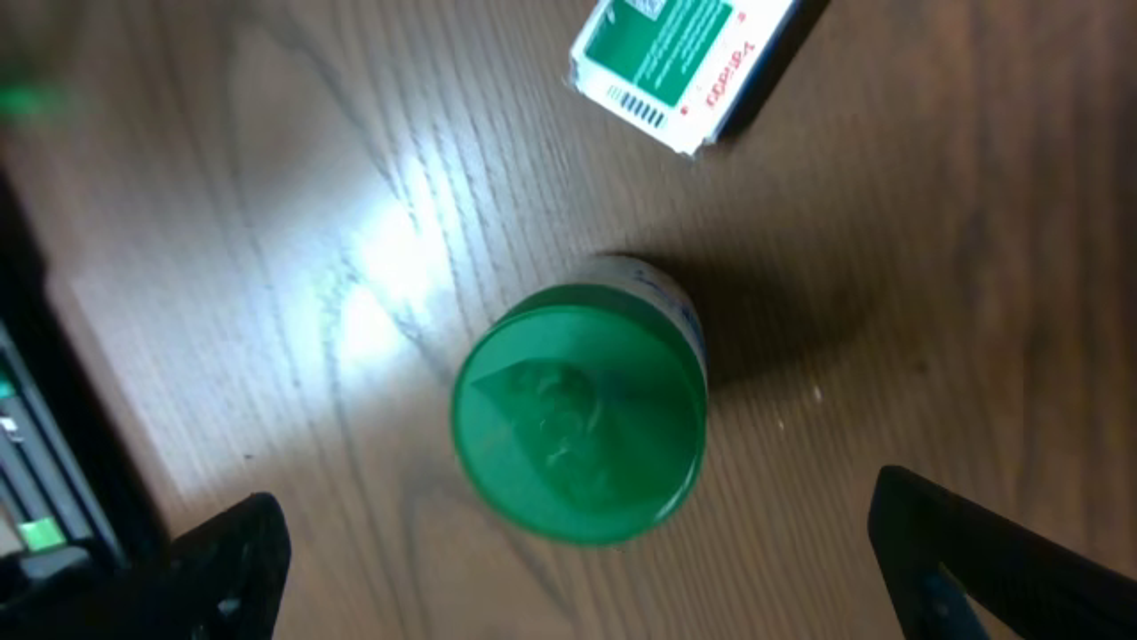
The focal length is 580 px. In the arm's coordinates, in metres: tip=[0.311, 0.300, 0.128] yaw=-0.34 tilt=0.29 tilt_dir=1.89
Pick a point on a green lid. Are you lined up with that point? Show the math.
Green lid: at (578, 390)
Going straight down, the gripper lands at: (598, 424)
Error right in the picture ≈ -0.005 m
Error up in the picture ≈ 0.008 m
Picture right, in the arm's axes = (cos(yaw), sin(yaw)) = (cos(-0.34), sin(-0.34)) = (0.943, -0.333)
Picture up, in the arm's axes = (-sin(yaw), cos(yaw)) = (0.333, 0.943)
Move = error right × picture right + error up × picture up = -0.005 × (0.943, -0.333) + 0.008 × (0.333, 0.943) = (-0.002, 0.009) m
New position = tip + move = (0.311, 0.300) + (-0.002, 0.009) = (0.309, 0.309) m
Length of the move = √((-0.002)² + 0.009²) = 0.009 m
Lined up (within 0.02 m)? 0.009 < 0.02, so yes
